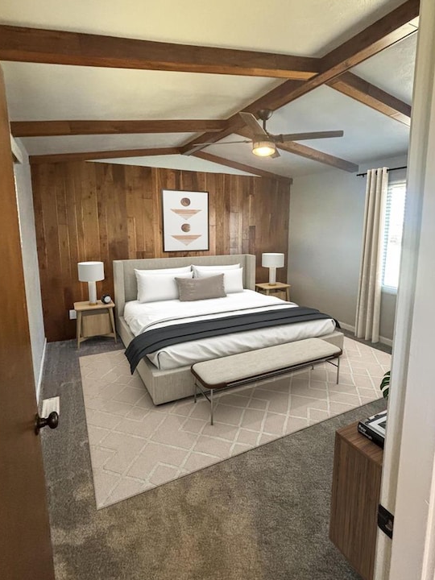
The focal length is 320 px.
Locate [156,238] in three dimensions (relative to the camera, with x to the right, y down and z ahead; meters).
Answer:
(-0.89, -0.78, 4.71)

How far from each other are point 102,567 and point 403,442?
61.2 inches

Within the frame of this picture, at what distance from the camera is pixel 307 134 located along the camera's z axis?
259cm

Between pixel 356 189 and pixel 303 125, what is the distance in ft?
5.32

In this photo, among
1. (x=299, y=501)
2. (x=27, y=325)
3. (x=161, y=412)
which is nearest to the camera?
(x=27, y=325)

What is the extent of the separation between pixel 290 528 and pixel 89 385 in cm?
224

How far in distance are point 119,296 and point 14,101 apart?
2558mm

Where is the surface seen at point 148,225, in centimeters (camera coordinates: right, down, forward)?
(-99, -95, 463)

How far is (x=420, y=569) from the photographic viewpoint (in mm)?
724

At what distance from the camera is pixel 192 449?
2.29 meters

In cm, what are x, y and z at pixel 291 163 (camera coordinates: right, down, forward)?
(113, -194, 472)

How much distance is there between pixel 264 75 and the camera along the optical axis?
1943 mm

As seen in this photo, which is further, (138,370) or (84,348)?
(84,348)

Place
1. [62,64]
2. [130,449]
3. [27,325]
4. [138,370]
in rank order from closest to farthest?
[27,325] → [62,64] → [130,449] → [138,370]

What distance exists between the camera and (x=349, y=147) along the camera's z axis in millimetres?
3741

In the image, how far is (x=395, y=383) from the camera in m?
0.75

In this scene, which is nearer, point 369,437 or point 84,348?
point 369,437

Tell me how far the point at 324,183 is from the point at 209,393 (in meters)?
3.72

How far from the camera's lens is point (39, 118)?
2.65 metres

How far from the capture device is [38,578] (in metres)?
1.01

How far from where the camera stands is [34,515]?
3.30 ft

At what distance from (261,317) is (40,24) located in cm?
281

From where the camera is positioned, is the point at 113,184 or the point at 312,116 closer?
the point at 312,116
